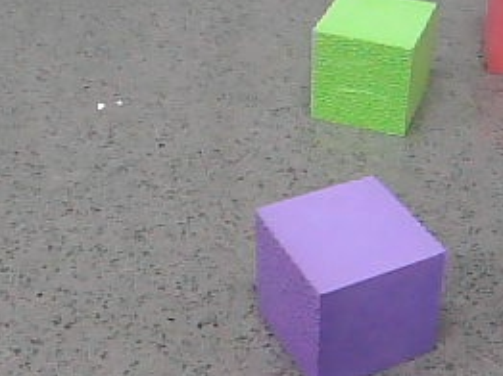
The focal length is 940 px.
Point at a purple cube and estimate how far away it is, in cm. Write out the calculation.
Location: (350, 267)
Edges: (318, 191), (388, 367)
Apparent size = √((388 − 318)² + (367 − 191)²) = 189 px
True size ≈ 8.3 cm
Depth = focal length × true size ÷ apparent size = 940 × 8.3 ÷ 189 = 41.3 cm
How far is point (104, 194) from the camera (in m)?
0.511
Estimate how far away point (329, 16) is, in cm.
55.6
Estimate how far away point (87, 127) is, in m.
0.564
